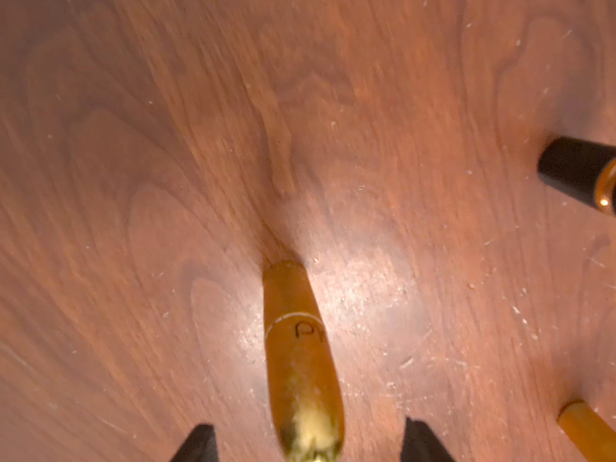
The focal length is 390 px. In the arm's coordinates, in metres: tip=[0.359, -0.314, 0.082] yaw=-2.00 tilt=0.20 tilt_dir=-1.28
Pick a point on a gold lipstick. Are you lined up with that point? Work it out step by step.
Gold lipstick: at (301, 369)
Going straight down, the gripper lands at: (314, 435)
Gap right in the picture ≈ -0.002 m
Gap up in the picture ≈ 0.010 m
Picture right, in the arm's axes = (cos(yaw), sin(yaw)) = (cos(-2.00), sin(-2.00)) = (-0.416, -0.909)
Picture up, in the arm's axes = (-sin(yaw), cos(yaw)) = (0.909, -0.416)
Move = gap right × picture right + gap up × picture up = -0.002 × (-0.416, -0.909) + 0.010 × (0.909, -0.416) = (0.010, -0.002) m
New position = tip + move = (0.359, -0.314) + (0.010, -0.002) = (0.369, -0.316) m
Length of the move = √(0.010² + (-0.002)²) = 0.010 m
Lined up (within 0.02 m)? 0.010 < 0.02, so yes
